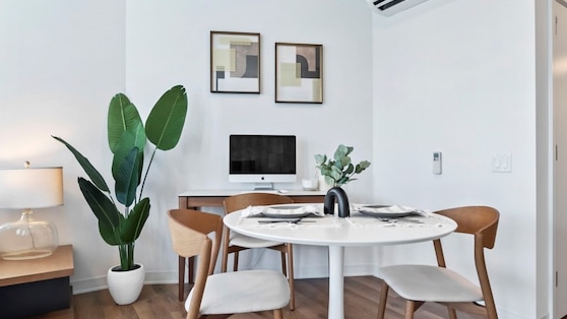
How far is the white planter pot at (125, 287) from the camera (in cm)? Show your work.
Edges: (119, 266), (119, 305)
Physical size ≈ 28.3 cm
Size in pixels = 305 − 266 = 39 px
Focal length ≈ 350 px
Depth = focal length × physical size ÷ size in pixels = 350 × 28.3 ÷ 39 = 254.0 cm
